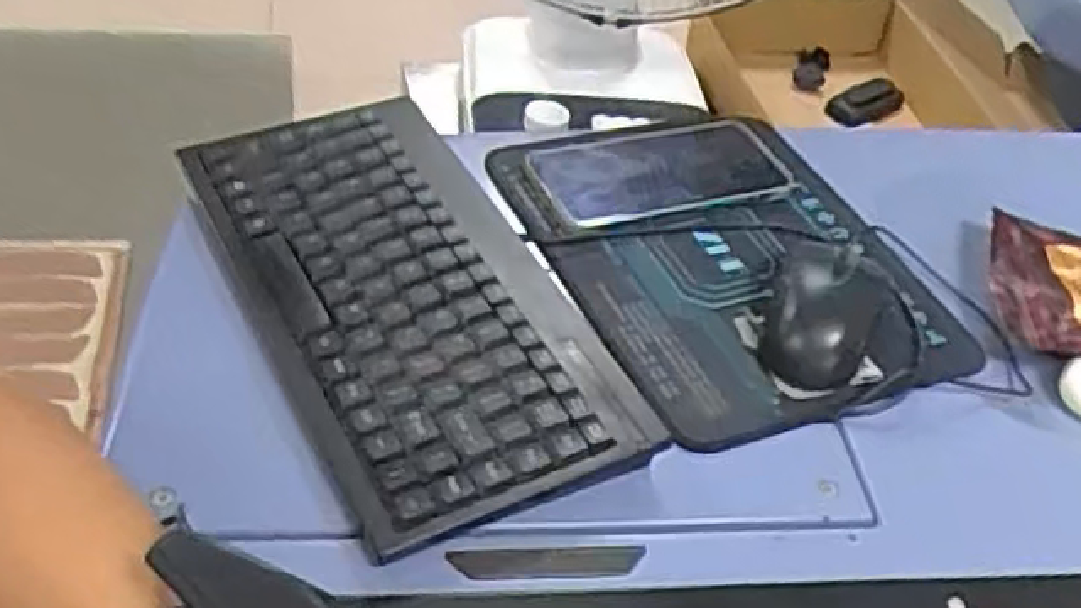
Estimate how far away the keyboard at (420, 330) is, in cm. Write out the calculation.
Edge pixels: (321, 115), (523, 505)
Actual span ≈ 22.9 cm
Apparent span = √((523 − 321)² + (505 − 115)²) = 439 px
Focal length ≈ 1110 px
Depth = focal length × actual span ÷ apparent span = 1110 × 22.9 ÷ 439 = 57.9 cm
